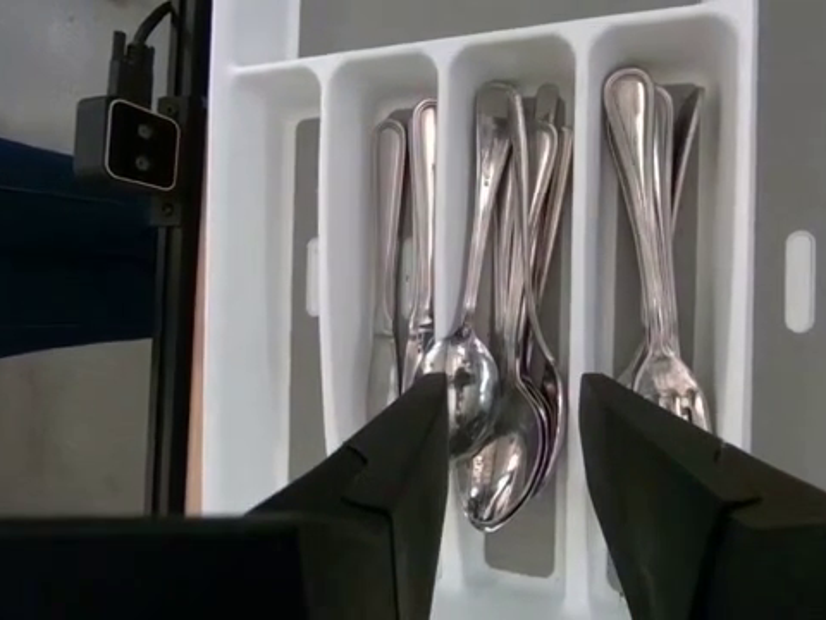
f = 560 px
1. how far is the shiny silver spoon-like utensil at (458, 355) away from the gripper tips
It measures 5.9 in.
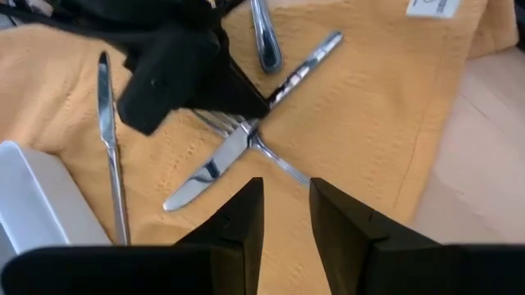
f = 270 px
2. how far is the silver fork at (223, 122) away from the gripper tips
It measures 5.9 in.
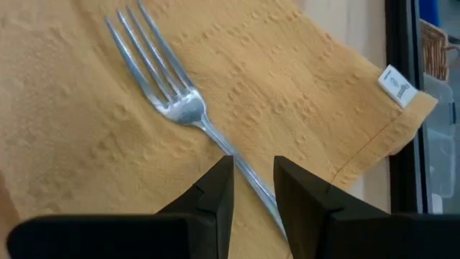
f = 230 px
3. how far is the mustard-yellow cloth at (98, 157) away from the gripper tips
It measures 2.9 in.
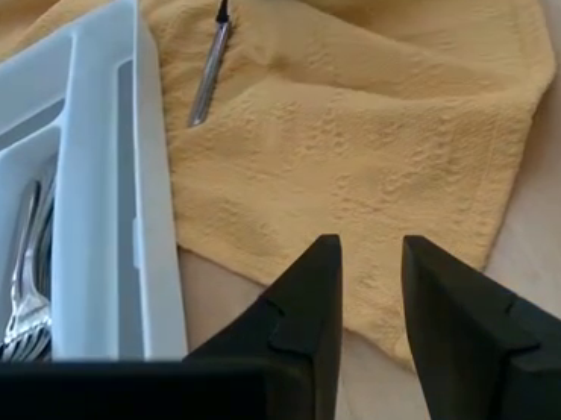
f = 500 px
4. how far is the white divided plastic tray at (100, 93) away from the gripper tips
It measures 14.1 in.
